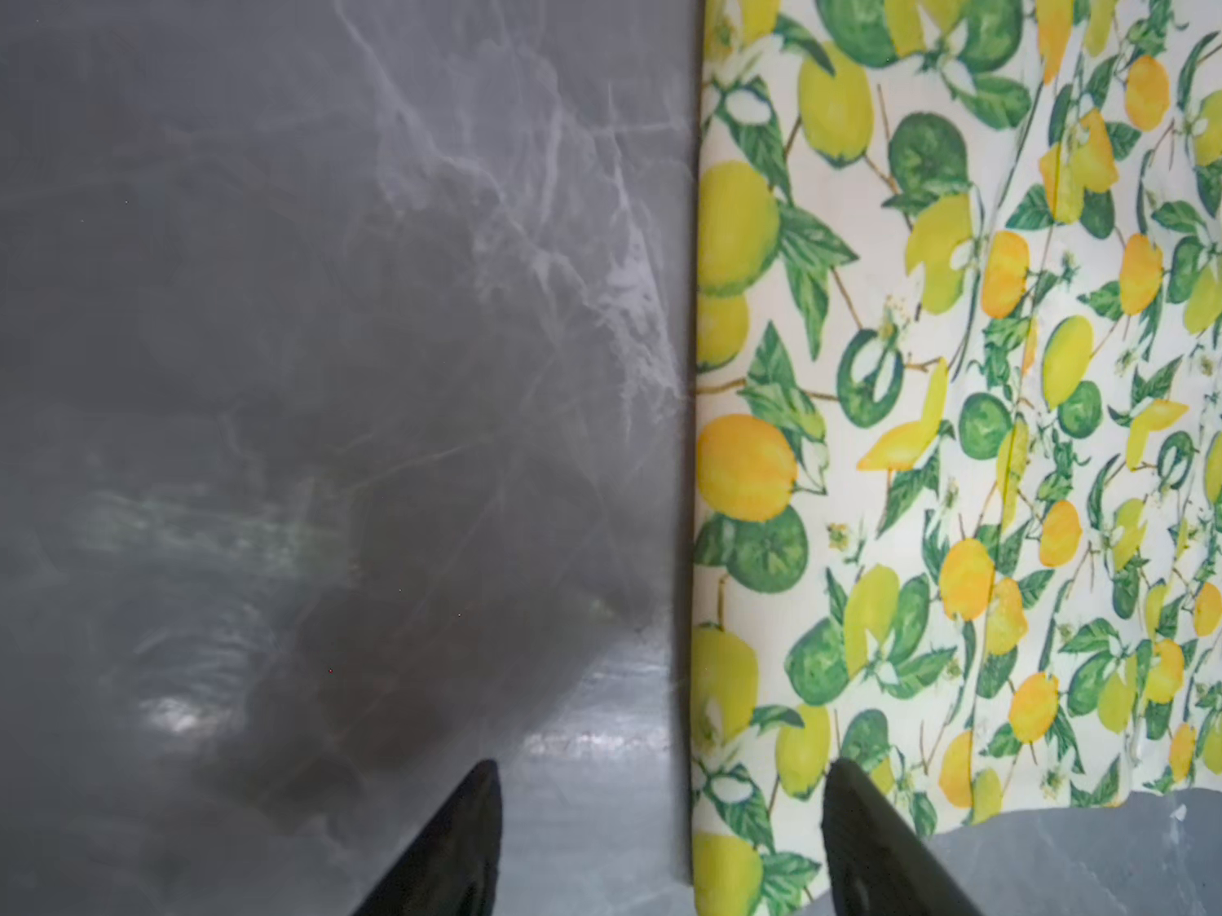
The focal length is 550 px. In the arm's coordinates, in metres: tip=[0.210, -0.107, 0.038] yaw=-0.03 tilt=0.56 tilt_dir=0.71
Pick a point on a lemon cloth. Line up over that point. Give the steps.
Lemon cloth: pixel (1080, 548)
Spot straight below the gripper: (608, 717)
Gap right in the image ≈ 0.153 m
Gap up in the image ≈ 0.024 m
Image right, in the arm's axes = (cos(yaw), sin(yaw)) = (cos(-0.03), sin(-0.03)) = (1.000, -0.030)
Image up, in the arm's axes = (-sin(yaw), cos(yaw)) = (0.030, 1.000)
Move = gap right × image right + gap up × image up = 0.153 × (1.000, -0.030) + 0.024 × (0.030, 1.000) = (0.154, 0.019) m
Target = tip + move = (0.210, -0.107) + (0.154, 0.019) = (0.364, -0.088) m
Distance to move = √(0.154² + 0.019²) = 0.155 m
Lined up before moving (within 0.02 m)? 0.155 ≥ 0.02, so no
